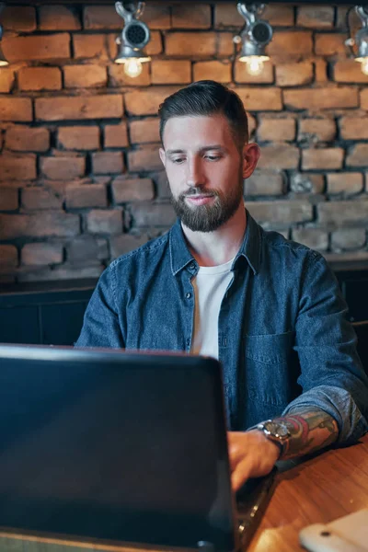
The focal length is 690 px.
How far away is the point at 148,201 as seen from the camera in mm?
2805

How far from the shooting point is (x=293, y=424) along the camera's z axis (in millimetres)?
1174

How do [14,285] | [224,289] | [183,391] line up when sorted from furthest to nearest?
[14,285] → [224,289] → [183,391]

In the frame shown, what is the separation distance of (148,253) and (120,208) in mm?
1159

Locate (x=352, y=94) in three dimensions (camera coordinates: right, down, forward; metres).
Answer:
(0.72, -0.77, 2.94)

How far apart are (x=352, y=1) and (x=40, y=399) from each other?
2393mm

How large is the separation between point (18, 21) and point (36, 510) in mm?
2220

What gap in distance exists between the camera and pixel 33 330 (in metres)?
2.49

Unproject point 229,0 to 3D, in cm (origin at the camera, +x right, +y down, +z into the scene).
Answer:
(17, -105, 262)

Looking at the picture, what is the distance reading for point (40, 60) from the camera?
2.65 m

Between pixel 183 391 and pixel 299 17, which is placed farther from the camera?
pixel 299 17

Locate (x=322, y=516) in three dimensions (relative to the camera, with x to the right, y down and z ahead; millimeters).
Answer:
(199, 346, 991)

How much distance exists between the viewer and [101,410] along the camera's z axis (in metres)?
0.77

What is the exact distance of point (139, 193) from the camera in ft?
9.16

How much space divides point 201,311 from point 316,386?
338 mm

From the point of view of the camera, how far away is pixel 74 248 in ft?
9.16

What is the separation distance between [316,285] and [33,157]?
1.54 metres

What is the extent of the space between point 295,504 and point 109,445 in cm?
38

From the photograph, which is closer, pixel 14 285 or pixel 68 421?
pixel 68 421

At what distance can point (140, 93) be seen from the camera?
2740mm

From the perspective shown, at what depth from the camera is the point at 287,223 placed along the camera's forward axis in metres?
2.94

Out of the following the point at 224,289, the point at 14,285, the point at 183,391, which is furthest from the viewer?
the point at 14,285

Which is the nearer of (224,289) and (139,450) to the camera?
(139,450)
